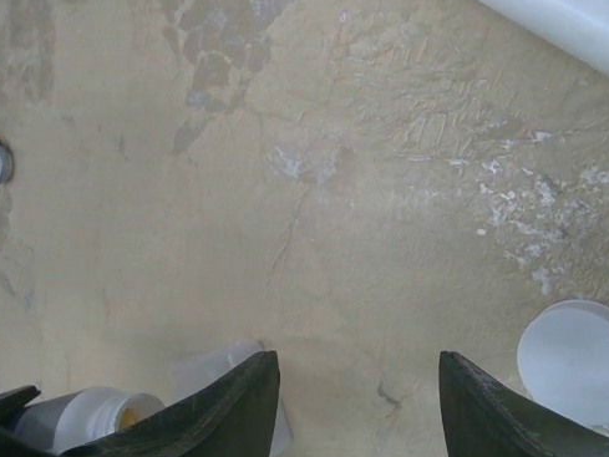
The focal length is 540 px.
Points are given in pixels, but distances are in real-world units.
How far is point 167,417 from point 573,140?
150 millimetres

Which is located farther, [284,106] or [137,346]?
[137,346]

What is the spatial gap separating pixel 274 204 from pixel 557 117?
0.139 m

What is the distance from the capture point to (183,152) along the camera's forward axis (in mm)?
311

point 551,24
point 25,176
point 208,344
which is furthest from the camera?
point 25,176

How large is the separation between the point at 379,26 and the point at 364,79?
0.022 metres

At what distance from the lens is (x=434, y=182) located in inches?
8.19

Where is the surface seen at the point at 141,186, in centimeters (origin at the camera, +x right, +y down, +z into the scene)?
(-9.8, -2.6, 34.1)

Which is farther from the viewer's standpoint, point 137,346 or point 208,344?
point 137,346

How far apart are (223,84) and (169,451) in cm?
23.7

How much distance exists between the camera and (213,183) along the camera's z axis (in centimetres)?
29.7

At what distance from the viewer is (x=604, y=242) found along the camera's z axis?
16.8 cm

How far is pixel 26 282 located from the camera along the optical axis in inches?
18.16

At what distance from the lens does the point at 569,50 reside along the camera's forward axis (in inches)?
6.04

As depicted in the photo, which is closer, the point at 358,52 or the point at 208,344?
the point at 358,52

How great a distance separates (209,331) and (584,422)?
0.202 metres

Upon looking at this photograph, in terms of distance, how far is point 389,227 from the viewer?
0.224 metres

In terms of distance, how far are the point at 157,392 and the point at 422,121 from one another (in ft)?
0.800

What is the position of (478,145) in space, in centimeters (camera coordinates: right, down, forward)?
(6.5, -3.1, 19.4)

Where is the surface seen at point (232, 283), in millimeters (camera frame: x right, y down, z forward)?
(-37, 29, 293)

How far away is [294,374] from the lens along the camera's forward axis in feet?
0.882

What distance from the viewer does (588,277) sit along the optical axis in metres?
0.172

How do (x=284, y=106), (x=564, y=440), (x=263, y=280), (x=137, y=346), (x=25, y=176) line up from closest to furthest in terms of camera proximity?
(x=564, y=440), (x=284, y=106), (x=263, y=280), (x=137, y=346), (x=25, y=176)
